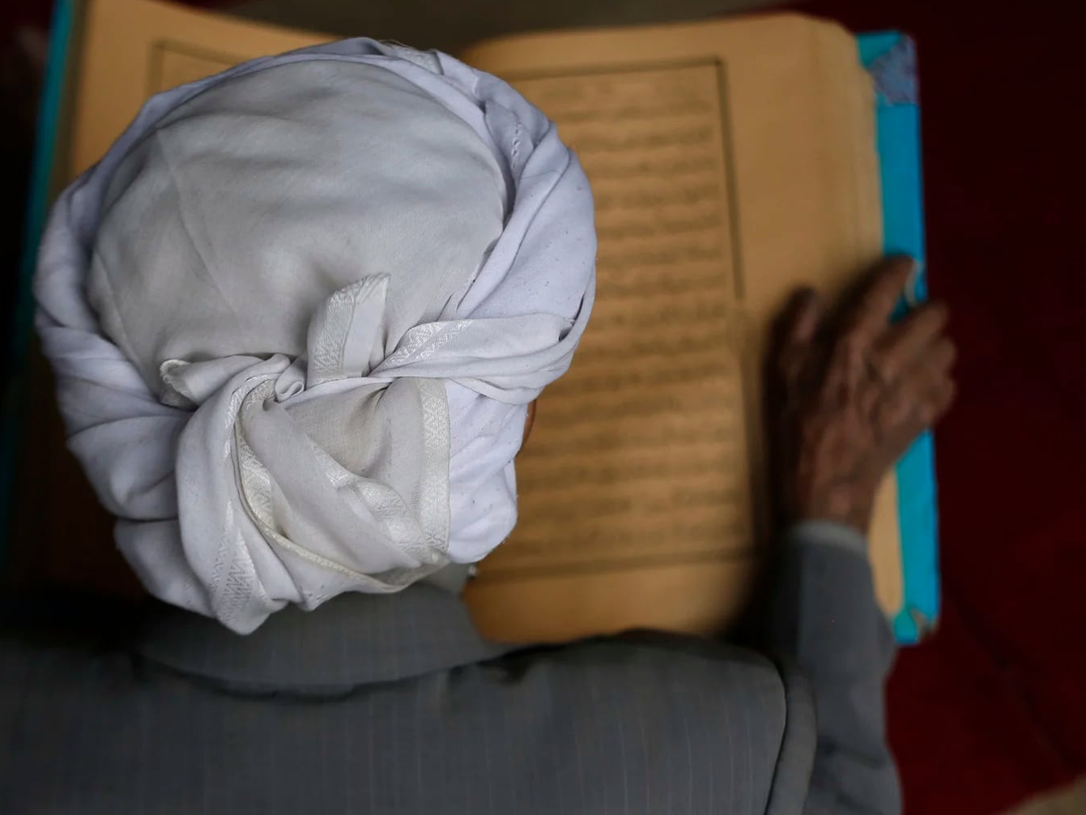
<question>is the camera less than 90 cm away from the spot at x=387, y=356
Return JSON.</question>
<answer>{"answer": true}</answer>
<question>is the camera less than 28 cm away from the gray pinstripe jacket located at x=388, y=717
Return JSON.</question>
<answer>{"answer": false}</answer>
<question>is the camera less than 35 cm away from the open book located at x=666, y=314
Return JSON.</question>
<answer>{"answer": false}</answer>
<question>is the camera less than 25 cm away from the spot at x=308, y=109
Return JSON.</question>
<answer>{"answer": false}</answer>
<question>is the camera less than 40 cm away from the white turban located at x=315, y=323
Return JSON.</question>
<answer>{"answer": false}</answer>
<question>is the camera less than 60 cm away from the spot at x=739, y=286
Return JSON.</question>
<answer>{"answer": false}</answer>
